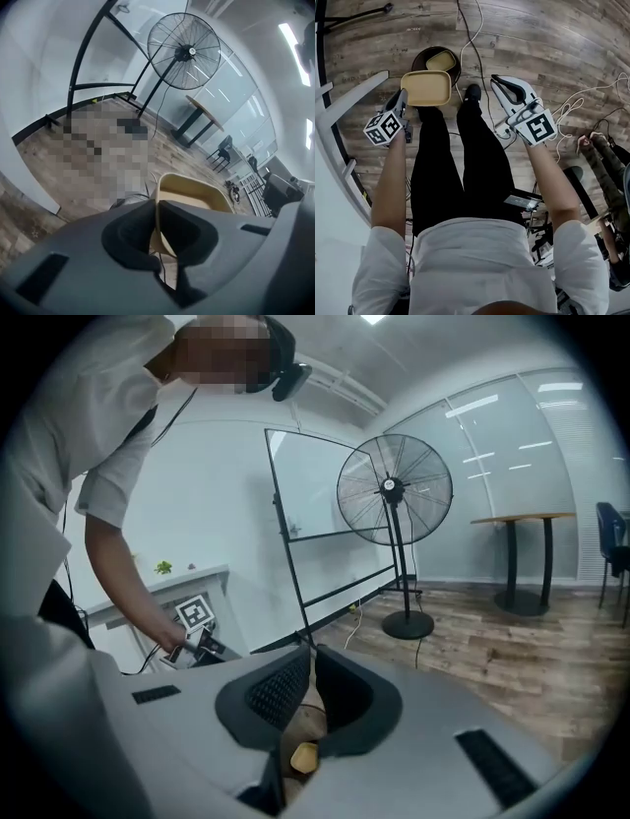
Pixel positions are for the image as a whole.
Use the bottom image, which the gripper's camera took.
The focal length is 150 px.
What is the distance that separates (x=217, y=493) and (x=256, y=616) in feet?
3.299

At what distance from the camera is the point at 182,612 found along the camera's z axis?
24.3 cm

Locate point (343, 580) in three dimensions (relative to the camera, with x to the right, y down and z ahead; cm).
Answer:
(26.2, 10.8, 156.1)

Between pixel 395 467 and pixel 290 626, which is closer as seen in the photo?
pixel 395 467

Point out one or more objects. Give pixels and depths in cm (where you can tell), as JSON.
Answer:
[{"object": "black-framed board", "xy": [295, 527], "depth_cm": 91.1}, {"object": "round table", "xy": [523, 521]}, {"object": "standing fan", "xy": [394, 492], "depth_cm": 86.7}]

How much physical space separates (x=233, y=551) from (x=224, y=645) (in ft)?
2.967

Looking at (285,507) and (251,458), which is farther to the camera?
(251,458)

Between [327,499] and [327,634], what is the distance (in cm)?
113.1

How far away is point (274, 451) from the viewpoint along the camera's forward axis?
872 millimetres

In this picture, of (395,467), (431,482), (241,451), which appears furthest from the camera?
(241,451)

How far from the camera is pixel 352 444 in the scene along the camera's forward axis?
172.7 cm

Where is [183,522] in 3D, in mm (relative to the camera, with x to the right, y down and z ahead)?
(-954, -333, 821)

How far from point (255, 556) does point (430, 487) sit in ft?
4.310

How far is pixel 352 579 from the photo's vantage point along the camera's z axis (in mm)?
1627

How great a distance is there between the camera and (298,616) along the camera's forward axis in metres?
1.293

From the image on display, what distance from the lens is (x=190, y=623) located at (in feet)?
0.800

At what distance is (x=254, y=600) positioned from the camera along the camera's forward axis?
1098mm

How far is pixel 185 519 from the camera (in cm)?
82.4
